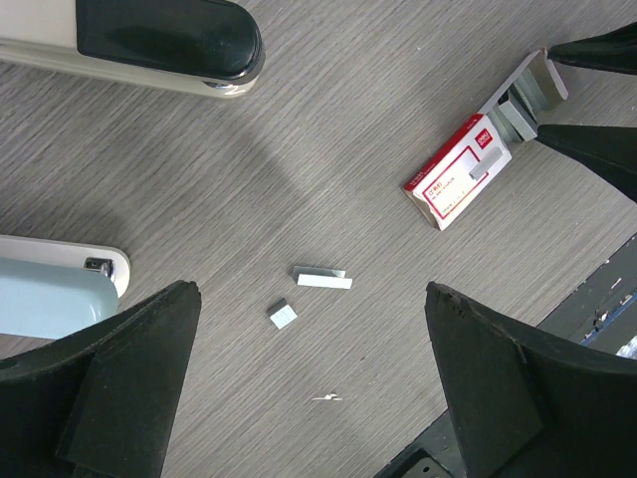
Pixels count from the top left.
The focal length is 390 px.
<question>Tell me which way, left or right, the TCP should go for the red-and-white box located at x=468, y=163.</question>
<answer>Pretty sure it's right.</answer>
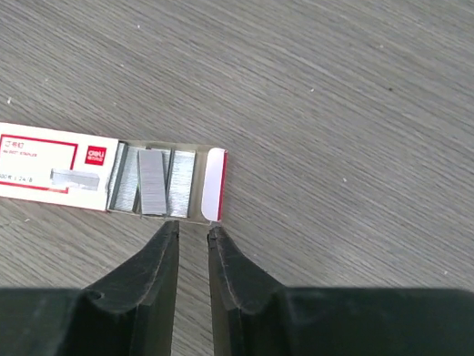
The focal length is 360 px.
<question>Tell me which way, left or right, the TCP should go for the white-and-red packet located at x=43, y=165.</question>
<answer>Pretty sure it's left.</answer>
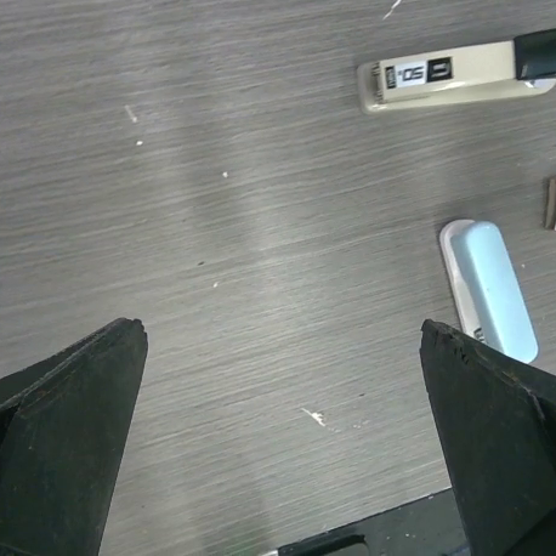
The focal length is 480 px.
<question>Tell me which way, left or right, the TCP should go for the stapler located at x=526, y=64.</question>
<answer>Pretty sure it's right.</answer>
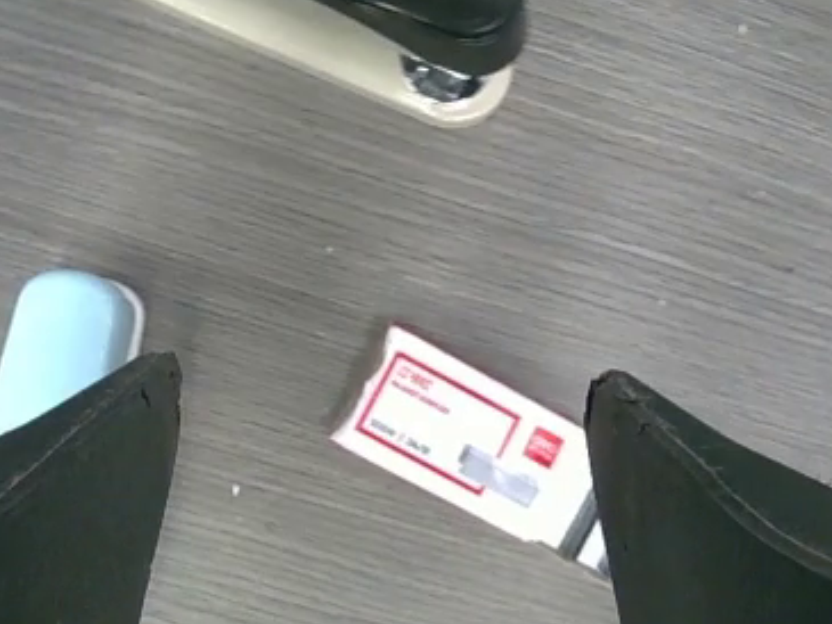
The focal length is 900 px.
<question>Tell me which way, left or right, the TCP should go for the red-and-white box located at x=429, y=417.</question>
<answer>Pretty sure it's right.</answer>
